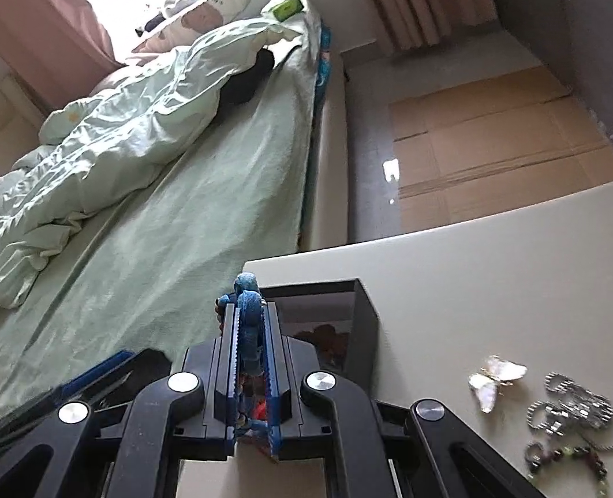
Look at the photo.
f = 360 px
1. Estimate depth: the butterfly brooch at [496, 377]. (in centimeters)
approximately 20.5cm
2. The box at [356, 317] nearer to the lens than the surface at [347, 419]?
no
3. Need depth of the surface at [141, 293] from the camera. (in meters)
approximately 0.433m
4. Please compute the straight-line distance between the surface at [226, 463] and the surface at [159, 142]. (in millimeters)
approximately 598mm
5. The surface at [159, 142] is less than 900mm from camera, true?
yes
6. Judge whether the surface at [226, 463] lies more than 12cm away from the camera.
yes
